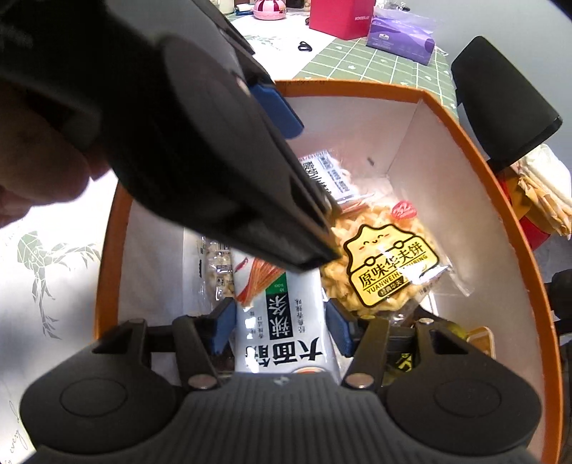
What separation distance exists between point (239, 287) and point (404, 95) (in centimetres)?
18.6

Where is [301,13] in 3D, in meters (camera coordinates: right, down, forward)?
(0.056, -0.680, 0.584)

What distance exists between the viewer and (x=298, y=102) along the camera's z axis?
173 millimetres

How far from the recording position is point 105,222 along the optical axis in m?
0.23

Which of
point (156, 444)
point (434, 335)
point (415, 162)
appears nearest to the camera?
point (156, 444)

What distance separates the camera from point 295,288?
146 millimetres

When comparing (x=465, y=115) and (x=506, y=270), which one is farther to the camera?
(x=465, y=115)

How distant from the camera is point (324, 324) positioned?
0.436ft

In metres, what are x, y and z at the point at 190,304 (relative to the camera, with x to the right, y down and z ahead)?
(-0.073, 0.050, 0.199)

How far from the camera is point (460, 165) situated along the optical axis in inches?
5.90

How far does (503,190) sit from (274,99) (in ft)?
2.71

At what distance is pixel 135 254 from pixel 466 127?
69.6 cm

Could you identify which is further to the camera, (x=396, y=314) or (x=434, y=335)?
(x=396, y=314)

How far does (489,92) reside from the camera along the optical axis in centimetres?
36.9

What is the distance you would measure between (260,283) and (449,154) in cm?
15.9

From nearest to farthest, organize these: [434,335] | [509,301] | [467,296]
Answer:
[434,335] → [509,301] → [467,296]

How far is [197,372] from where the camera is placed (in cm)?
6.0

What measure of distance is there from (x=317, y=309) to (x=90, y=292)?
206 mm

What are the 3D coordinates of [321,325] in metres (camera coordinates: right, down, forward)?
(0.020, 0.043, 0.133)

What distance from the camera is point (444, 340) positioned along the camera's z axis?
73mm

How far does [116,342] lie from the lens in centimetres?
6.9

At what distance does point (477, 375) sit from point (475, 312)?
12.9 cm

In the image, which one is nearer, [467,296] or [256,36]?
[467,296]
